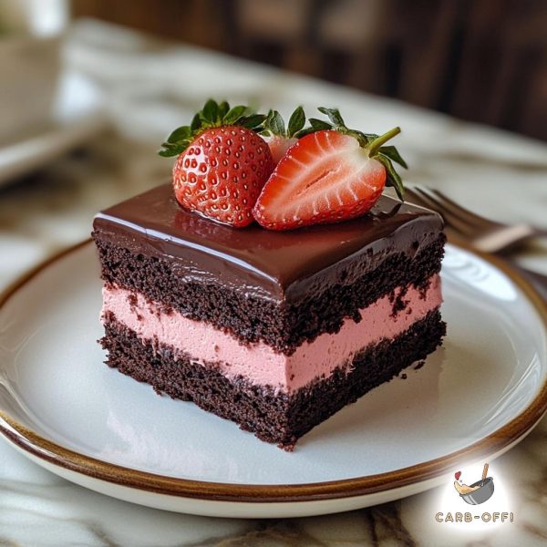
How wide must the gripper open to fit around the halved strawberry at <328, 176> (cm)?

~3.0 cm.

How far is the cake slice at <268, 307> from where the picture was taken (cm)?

~35.3 cm.

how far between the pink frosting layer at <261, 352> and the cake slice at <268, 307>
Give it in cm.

~1.7 cm.

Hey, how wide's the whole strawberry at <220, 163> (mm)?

~32 mm.

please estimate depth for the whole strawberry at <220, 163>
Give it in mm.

~366 mm.

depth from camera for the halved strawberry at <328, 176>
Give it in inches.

~14.4 in.

